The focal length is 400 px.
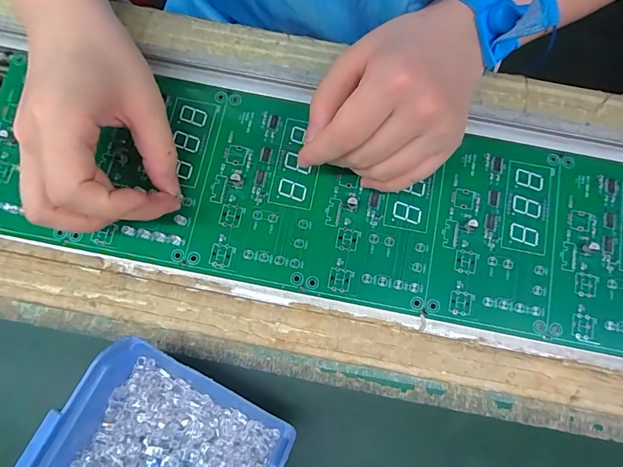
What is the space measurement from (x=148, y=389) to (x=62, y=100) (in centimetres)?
15.1

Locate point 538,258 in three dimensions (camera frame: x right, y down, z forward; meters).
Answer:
(0.147, 0.016, 0.251)

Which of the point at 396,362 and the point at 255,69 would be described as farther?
the point at 255,69

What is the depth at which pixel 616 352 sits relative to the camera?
9.24 inches

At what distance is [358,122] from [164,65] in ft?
0.500

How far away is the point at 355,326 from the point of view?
0.235m

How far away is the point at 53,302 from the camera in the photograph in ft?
0.804

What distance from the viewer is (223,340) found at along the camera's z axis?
9.26 inches

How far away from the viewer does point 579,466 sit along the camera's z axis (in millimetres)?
218

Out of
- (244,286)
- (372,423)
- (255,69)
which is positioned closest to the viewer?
(372,423)

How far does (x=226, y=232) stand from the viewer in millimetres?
261

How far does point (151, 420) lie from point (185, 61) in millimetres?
226

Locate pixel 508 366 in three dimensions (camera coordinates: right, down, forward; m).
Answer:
(0.116, 0.078, 0.228)

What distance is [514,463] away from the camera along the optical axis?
0.715 ft

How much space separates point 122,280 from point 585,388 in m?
0.280

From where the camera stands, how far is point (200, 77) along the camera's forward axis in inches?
10.90

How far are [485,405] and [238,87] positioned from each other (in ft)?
0.829

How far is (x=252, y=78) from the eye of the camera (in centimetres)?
27.4

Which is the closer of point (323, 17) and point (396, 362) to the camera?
point (396, 362)

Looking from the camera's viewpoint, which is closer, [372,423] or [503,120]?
[372,423]

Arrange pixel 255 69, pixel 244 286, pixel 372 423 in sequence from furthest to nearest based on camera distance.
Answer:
pixel 255 69 > pixel 244 286 > pixel 372 423

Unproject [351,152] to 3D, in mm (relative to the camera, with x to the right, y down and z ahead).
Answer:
(22, -45, 223)
